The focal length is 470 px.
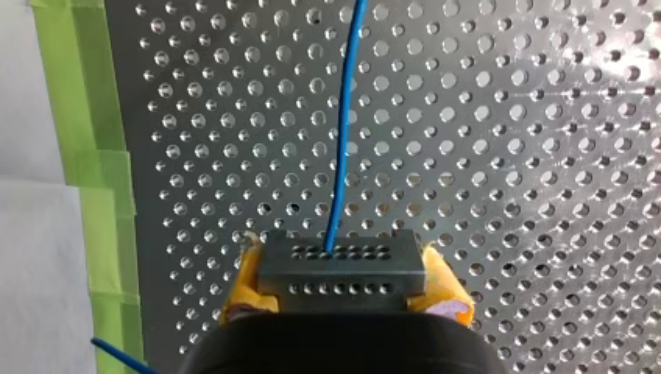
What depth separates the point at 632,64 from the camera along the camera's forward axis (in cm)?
26.5

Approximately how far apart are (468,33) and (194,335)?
0.282 m

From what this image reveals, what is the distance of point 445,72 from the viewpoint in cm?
28.0

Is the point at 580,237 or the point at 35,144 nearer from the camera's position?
the point at 580,237

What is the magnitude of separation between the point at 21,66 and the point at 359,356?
34.2 centimetres

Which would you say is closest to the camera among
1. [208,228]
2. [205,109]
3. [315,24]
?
[315,24]

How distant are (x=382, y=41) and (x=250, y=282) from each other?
203 millimetres

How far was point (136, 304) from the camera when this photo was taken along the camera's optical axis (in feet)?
1.152

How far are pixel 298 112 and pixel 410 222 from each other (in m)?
0.101

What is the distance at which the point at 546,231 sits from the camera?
295 mm

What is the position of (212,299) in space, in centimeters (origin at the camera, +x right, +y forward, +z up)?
(-8.7, 34.1, -7.2)

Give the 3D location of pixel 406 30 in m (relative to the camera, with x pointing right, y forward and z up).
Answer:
(0.043, 0.277, 0.100)

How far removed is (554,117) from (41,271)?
0.378 m

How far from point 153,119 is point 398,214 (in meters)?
0.174

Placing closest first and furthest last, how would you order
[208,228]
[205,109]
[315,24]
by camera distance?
1. [315,24]
2. [205,109]
3. [208,228]

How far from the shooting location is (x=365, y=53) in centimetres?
28.4

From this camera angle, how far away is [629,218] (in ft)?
0.940

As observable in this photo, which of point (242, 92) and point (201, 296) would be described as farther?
point (201, 296)

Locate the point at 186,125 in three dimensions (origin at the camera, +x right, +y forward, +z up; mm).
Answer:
(-97, 311, 49)

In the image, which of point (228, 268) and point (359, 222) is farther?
point (228, 268)

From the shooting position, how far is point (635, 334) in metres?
0.305

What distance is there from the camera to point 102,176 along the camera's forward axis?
32.9 cm

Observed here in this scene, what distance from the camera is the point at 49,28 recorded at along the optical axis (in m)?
0.308
